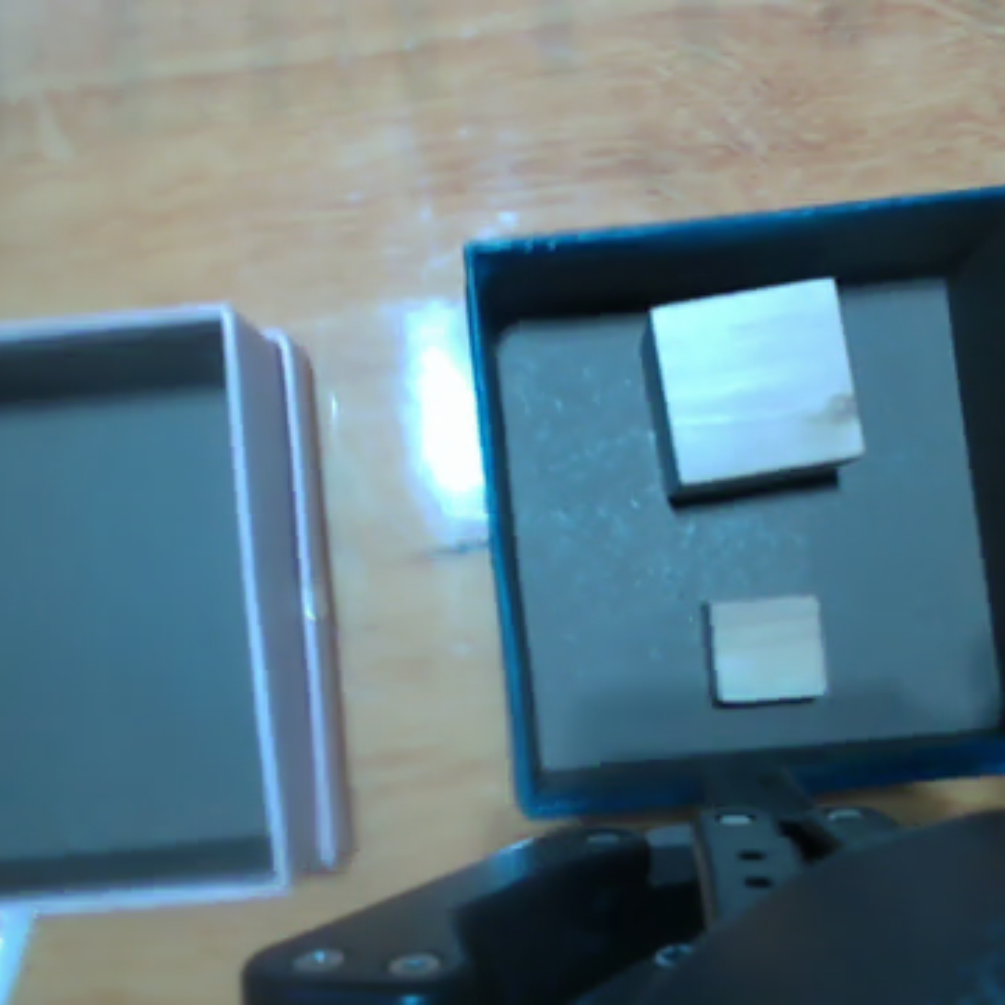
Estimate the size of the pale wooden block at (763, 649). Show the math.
Real size ≈ 3.1 cm
Endpoints: (713, 654), (822, 645)
Apparent size = √((822 - 713)² + (654 - 645)²) = 109 px
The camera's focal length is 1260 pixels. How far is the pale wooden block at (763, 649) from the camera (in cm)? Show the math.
Distance from the camera = focal length × real size / apparent size = 1260 × 3.1 / 109 = 35.8 cm
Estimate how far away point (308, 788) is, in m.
0.347
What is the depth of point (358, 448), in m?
0.398
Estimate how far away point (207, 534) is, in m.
0.391
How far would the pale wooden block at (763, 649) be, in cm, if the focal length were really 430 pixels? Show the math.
Distance from the camera = focal length × real size / apparent size = 430 × 3.1 / 109 = 12.2 cm
